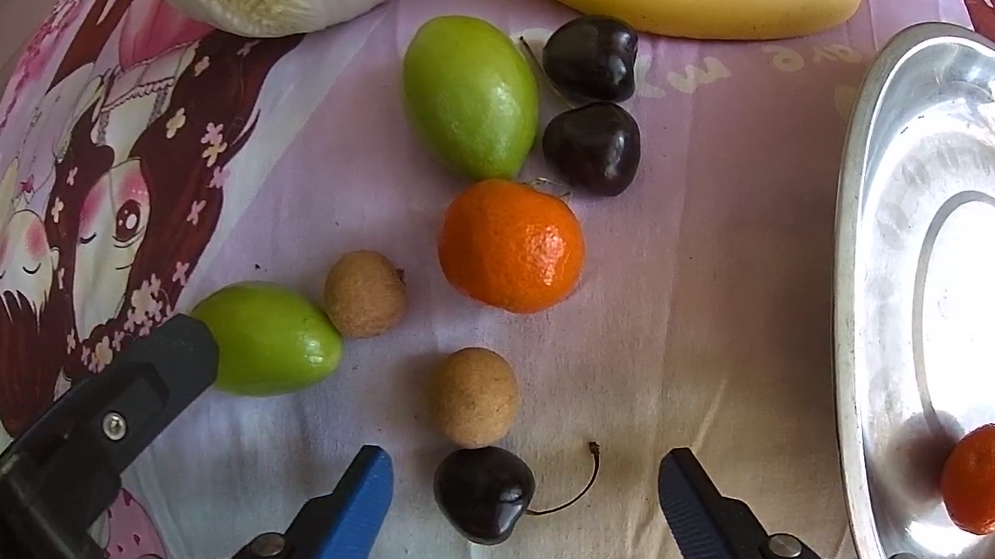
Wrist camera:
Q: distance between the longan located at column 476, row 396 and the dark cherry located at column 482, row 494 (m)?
0.026 m
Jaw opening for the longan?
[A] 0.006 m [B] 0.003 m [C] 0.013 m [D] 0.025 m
[D] 0.025 m
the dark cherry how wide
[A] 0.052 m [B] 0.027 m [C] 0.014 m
[B] 0.027 m
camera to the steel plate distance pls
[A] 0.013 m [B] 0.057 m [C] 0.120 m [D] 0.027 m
[C] 0.120 m
